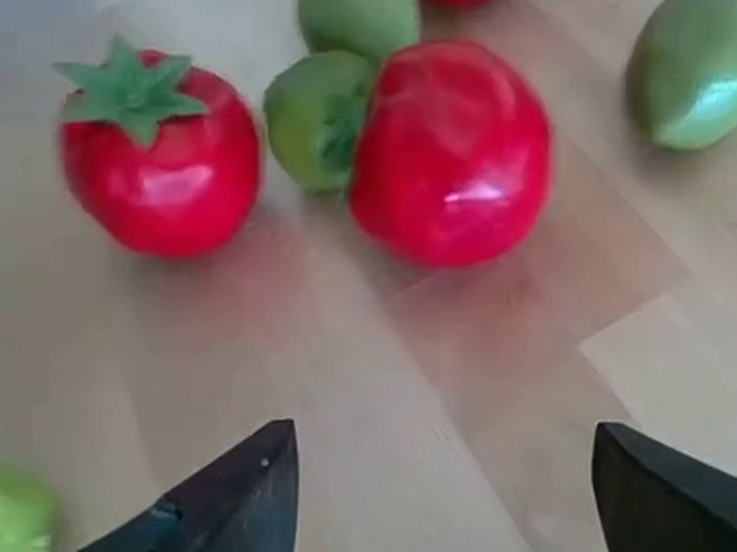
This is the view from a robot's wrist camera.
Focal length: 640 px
If this photo were turned upside down, which would then appear lower in it: the tomato @ 452,181 or the green fruit @ 710,47?
the green fruit

If the gripper is at the image centre, which way, left or right, must it move in the image to get away from the green fruit @ 710,47?
left

Suppose a robot must pull the green fruit @ 710,47, not push it, so it ends up further off-centre in the image. Which side of the green fruit @ 710,47 should the gripper hold, left or right?
right

Rotate this image 180 degrees: would the tomato @ 452,181 then appear lower than the green fruit @ 710,47?
no

